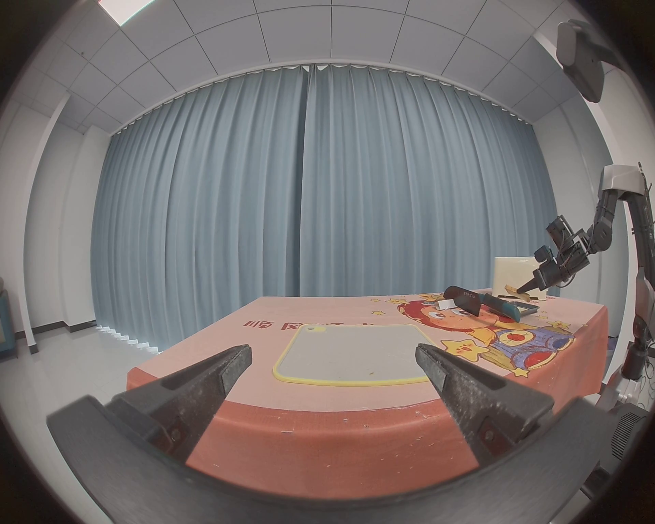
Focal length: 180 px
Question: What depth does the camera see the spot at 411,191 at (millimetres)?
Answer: Approx. 1184 millimetres.

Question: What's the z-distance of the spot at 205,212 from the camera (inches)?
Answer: Approx. 48.7 inches.

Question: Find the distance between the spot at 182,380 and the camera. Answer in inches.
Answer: Approx. 1.9 inches.

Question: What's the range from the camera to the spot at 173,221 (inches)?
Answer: Approx. 48.1 inches.

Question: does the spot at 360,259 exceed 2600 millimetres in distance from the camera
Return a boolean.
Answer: False

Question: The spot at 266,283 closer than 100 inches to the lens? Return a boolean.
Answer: True

